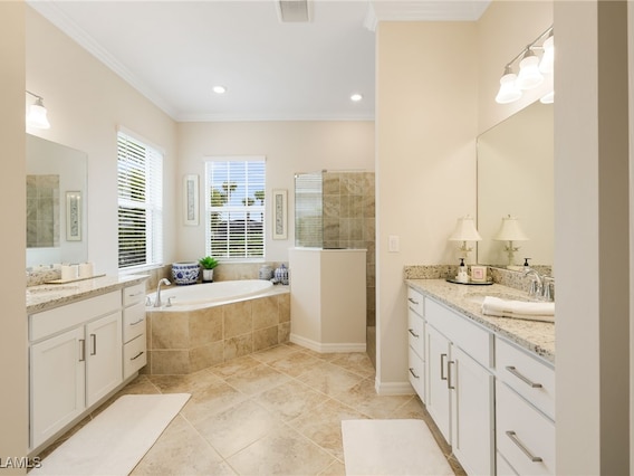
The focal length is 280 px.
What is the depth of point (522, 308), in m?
1.183
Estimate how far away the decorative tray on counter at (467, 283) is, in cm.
202.3
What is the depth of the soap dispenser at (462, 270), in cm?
208.4
